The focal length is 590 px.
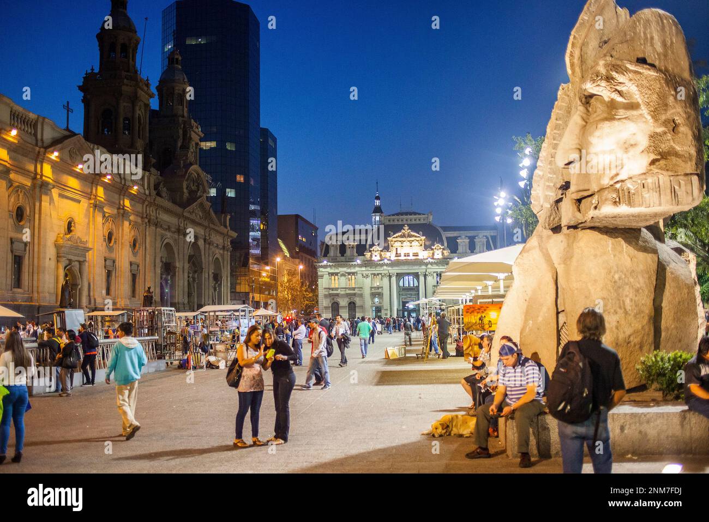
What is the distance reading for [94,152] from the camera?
39.3m

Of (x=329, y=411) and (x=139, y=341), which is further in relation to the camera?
(x=139, y=341)

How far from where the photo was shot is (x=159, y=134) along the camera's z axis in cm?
6700

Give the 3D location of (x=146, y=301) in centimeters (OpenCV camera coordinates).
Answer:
(-1392, 273, 3975)

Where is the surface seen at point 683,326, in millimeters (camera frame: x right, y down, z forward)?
(3883, 770, 7004)

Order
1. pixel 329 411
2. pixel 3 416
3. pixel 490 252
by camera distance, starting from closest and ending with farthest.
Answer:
pixel 3 416, pixel 329 411, pixel 490 252

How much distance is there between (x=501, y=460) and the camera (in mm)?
6625

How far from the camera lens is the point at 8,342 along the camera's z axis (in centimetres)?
774

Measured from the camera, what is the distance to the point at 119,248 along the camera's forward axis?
43719 mm

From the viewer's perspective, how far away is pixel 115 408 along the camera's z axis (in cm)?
1232

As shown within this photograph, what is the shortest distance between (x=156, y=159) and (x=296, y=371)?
5235cm

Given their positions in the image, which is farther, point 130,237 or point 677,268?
point 130,237

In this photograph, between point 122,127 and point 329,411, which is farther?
point 122,127

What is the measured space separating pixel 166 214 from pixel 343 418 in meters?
46.7

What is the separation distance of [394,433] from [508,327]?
7.31 feet

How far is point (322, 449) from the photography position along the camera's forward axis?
758 centimetres

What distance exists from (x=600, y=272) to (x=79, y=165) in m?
36.7

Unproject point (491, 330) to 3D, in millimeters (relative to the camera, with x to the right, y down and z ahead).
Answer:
(3895, 1974, 16828)

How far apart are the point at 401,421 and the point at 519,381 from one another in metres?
3.37

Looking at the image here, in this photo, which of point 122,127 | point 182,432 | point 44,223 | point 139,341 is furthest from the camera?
point 122,127

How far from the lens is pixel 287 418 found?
816 cm

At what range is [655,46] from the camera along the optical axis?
6.38 meters

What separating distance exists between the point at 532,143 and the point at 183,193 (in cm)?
4223
